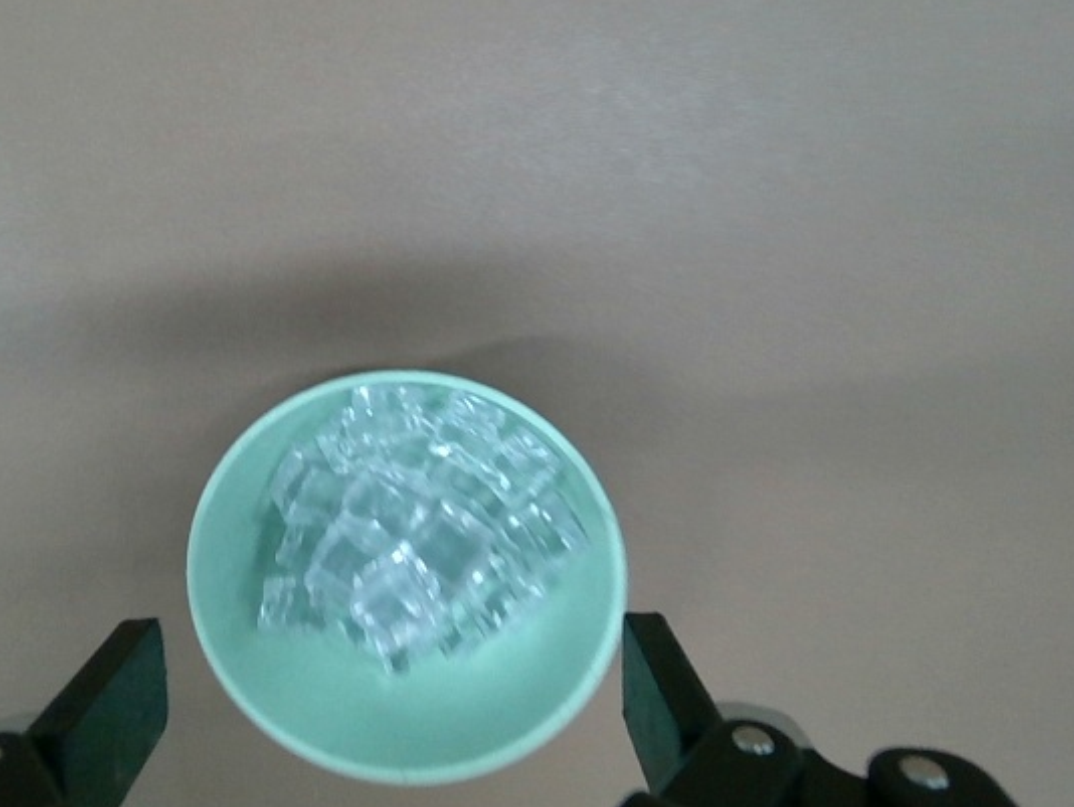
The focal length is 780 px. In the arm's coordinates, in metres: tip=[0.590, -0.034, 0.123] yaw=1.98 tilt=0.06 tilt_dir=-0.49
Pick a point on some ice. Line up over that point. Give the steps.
Ice: at (411, 538)
Spot straight below the gripper: (422, 485)
Error right in the picture: about -0.005 m
Error up in the picture: about -0.019 m
Picture right, in the arm's axes = (cos(yaw), sin(yaw)) = (cos(1.98), sin(1.98)) = (-0.398, 0.917)
Picture up, in the arm's axes = (-sin(yaw), cos(yaw)) = (-0.917, -0.398)
Move = error right * picture right + error up * picture up = -0.005 * (-0.398, 0.917) + (-0.019) * (-0.917, -0.398) = (0.019, 0.003) m
Target = tip + move = (0.590, -0.034) + (0.019, 0.003) = (0.609, -0.031) m
Length of the move = sqrt(0.019^2 + 0.003^2) = 0.019 m
Lined up before the move (within 0.02 m)? 0.019 < 0.02, so yes
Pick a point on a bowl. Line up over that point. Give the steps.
Bowl: at (403, 745)
Spot straight below the gripper: (422, 485)
Error right in the picture: about -0.007 m
Error up in the picture: about -0.084 m
Picture right, in the arm's axes = (cos(yaw), sin(yaw)) = (cos(1.98), sin(1.98)) = (-0.398, 0.917)
Picture up, in the arm's axes = (-sin(yaw), cos(yaw)) = (-0.917, -0.398)
Move = error right * picture right + error up * picture up = -0.007 * (-0.398, 0.917) + (-0.084) * (-0.917, -0.398) = (0.080, 0.027) m
Target = tip + move = (0.590, -0.034) + (0.080, 0.027) = (0.670, -0.007) m
Length of the move = sqrt(0.080^2 + 0.027^2) = 0.084 m
Lined up before the move (within 0.02 m)? 0.084 >= 0.02, so no
